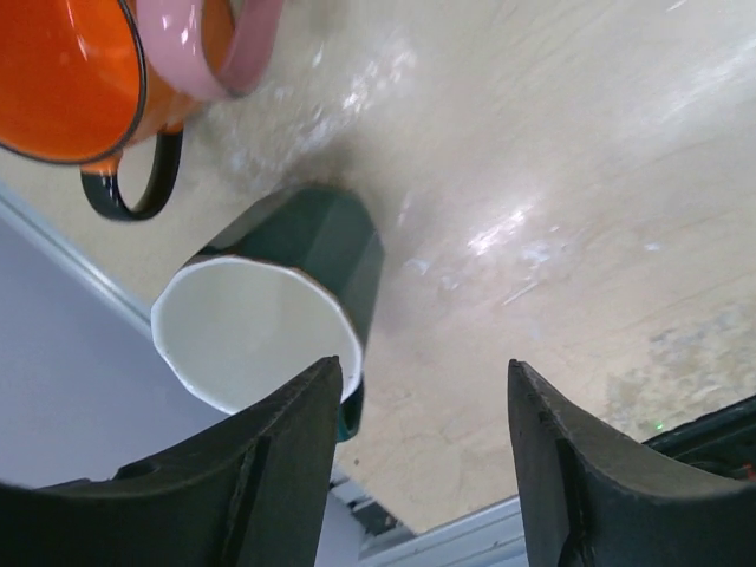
### To get to the dark green mug at [261, 332] in this view, which way must the orange mug at [50, 71] slide, left or right?
A. left
B. right
B

### If someone slid the dark green mug at [261, 332] over to the orange mug at [50, 71], would it travel up or down in the frame?
A. up
B. down
A

